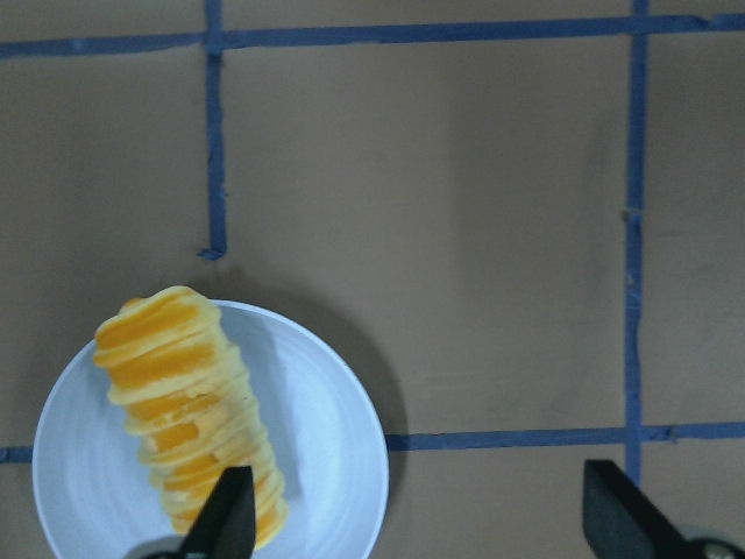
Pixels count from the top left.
Robot, is the bread under 10 centimetres from your finger tips? Answer: No
